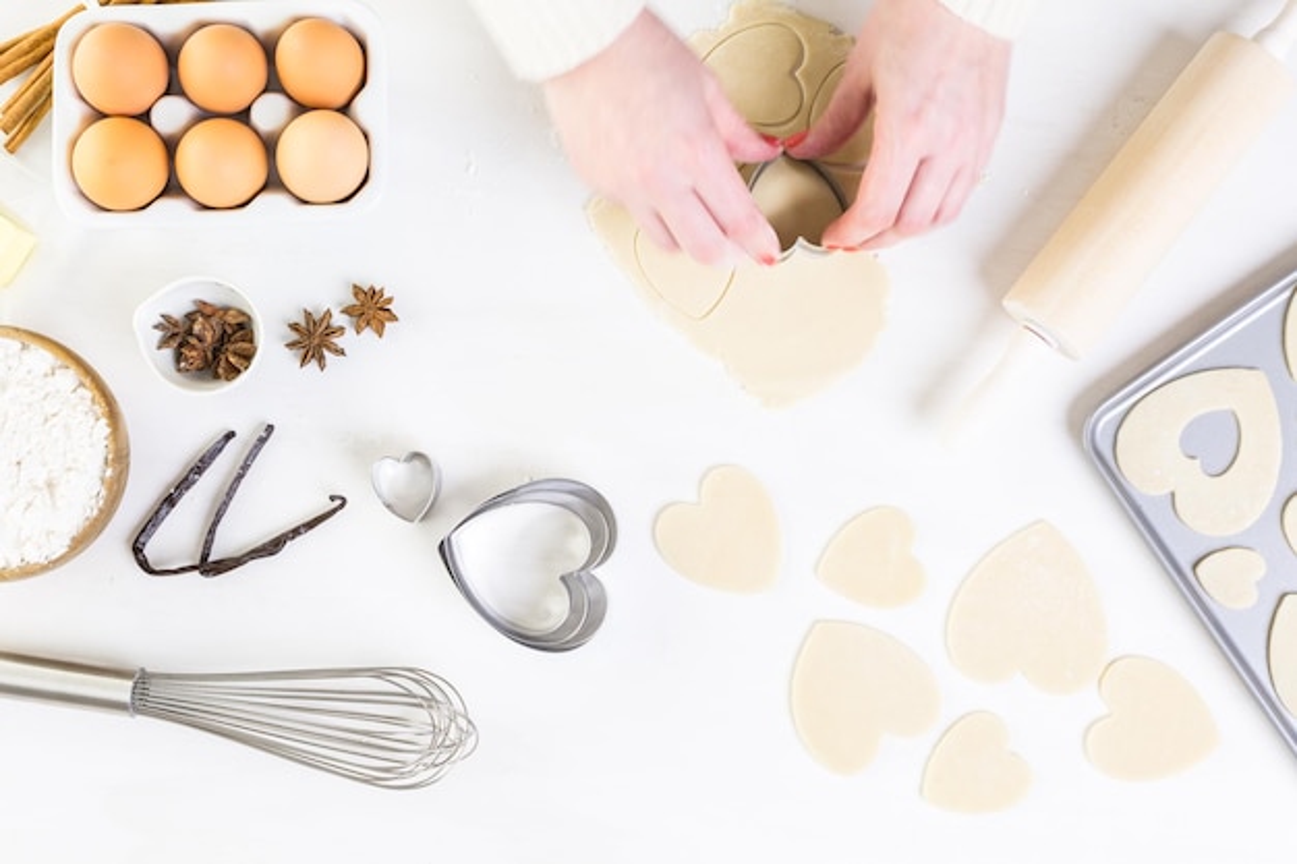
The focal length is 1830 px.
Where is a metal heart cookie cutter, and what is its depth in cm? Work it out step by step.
Pixel: (572, 581)
Edge pixels: (533, 647), (562, 479)
Span in the image = √((562 − 533)² + (647 − 479)²) = 170 px
Real span ≈ 8.3 cm
Distance from the camera = focal length × real span ÷ span in the image = 1830 × 8.3 ÷ 170 = 89.3 cm
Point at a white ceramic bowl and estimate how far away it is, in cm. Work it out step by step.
Pixel: (179, 309)
Edge pixels: (135, 324), (262, 338)
Span in the image = √((262 − 135)² + (338 − 324)²) = 128 px
Real span ≈ 6.1 cm
Distance from the camera = focal length × real span ÷ span in the image = 1830 × 6.1 ÷ 128 = 87.2 cm
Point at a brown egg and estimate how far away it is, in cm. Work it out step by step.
Pixel: (119, 69)
Edge pixels: (77, 42), (160, 94)
Span in the image = √((160 − 77)² + (94 − 42)²) = 98 px
Real span ≈ 4.5 cm
Distance from the camera = focal length × real span ÷ span in the image = 1830 × 4.5 ÷ 98 = 84.0 cm
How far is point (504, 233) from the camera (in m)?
0.903
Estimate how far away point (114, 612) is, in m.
0.901
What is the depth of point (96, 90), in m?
0.833
